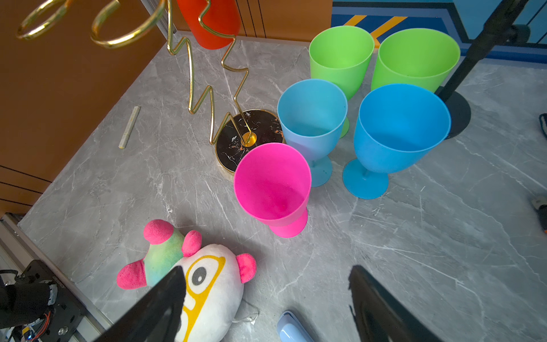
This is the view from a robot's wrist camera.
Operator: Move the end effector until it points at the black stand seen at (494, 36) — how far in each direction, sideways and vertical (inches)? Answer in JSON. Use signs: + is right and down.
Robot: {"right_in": 11.3, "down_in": -4.5}
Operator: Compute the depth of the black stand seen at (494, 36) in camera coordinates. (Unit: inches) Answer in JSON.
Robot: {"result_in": 9.4}
